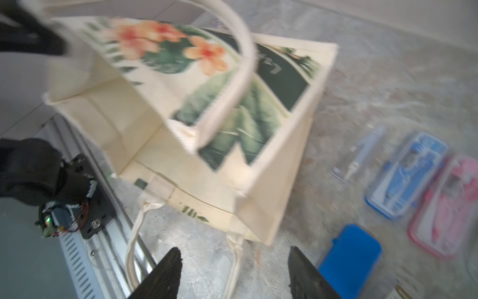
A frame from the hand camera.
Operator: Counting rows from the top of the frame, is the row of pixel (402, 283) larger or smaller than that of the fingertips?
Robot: The row number is larger for pixel (402, 283).
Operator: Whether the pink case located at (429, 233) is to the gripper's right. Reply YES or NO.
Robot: YES
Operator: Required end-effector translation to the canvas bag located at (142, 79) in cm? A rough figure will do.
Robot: Approximately 7 cm to the left, 8 cm up and 8 cm forward.
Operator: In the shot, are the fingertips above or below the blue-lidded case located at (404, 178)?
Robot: The fingertips appear below the blue-lidded case located at (404, 178) in the shot.
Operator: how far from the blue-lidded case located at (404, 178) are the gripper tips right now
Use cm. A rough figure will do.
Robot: My estimate: 32 cm.
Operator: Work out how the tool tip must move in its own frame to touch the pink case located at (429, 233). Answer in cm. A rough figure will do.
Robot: In the end effector's own frame, reaching the pink case located at (429, 233) takes a move of 28 cm to the right, 11 cm down and 11 cm forward.
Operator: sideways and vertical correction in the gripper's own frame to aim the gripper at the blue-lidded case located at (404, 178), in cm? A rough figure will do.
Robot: To line the gripper up with the blue-lidded case located at (404, 178) in its own frame, it should move 27 cm to the right and 6 cm down.
